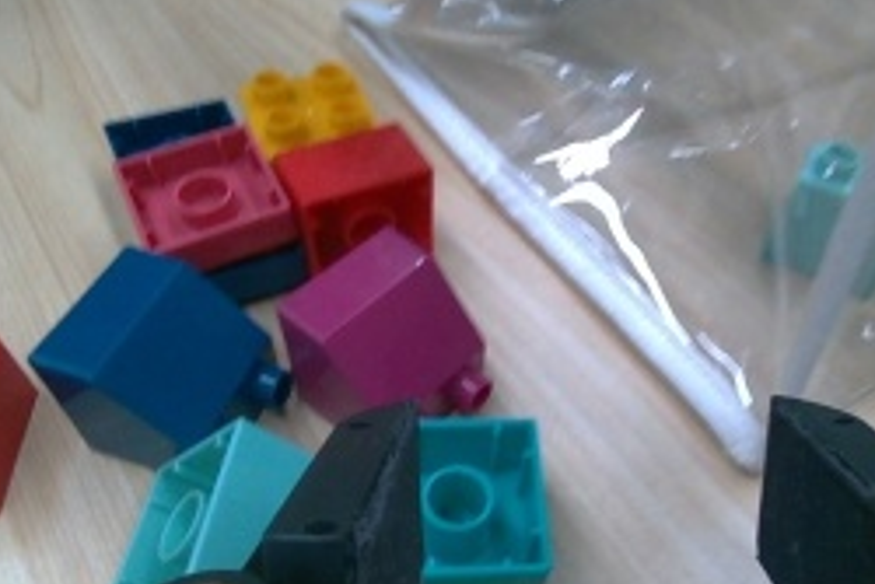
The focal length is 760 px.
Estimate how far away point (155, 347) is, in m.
0.143
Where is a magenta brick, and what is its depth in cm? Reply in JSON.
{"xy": [386, 344], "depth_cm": 15.2}
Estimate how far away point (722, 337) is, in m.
0.194
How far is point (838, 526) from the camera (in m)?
0.082
